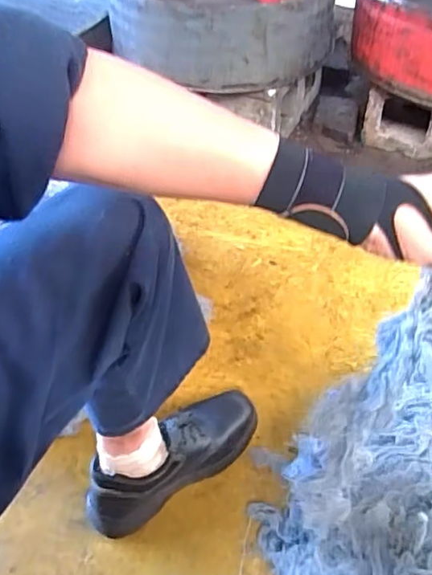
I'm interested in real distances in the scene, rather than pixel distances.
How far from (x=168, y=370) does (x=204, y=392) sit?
27.7 centimetres

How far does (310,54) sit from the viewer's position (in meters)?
1.313

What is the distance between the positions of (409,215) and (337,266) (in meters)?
0.758

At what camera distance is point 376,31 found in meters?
1.211

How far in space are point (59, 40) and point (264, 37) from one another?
3.227 ft

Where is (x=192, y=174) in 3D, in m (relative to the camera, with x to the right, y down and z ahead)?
(-0.015, -0.074, 0.372)

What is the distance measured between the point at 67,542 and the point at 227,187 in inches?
24.93

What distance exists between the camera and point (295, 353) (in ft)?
3.338

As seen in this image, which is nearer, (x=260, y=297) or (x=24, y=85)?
(x=24, y=85)

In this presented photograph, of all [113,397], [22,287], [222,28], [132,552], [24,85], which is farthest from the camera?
[222,28]

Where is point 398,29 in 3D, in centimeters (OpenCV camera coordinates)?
(38.9, -55.2, 115.7)

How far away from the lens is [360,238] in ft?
1.295

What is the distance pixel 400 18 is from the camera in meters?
1.140

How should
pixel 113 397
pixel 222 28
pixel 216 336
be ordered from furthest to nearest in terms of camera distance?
pixel 222 28
pixel 216 336
pixel 113 397

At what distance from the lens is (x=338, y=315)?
1.070m

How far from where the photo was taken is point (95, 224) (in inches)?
21.05

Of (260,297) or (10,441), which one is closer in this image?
(10,441)

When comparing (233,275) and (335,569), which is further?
(233,275)

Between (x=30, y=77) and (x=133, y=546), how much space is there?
67.9 centimetres

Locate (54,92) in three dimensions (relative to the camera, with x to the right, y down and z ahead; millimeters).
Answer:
(-87, -106, 315)

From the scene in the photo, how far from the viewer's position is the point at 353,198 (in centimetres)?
38.6

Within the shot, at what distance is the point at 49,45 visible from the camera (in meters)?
0.311

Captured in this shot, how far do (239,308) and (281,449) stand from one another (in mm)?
291
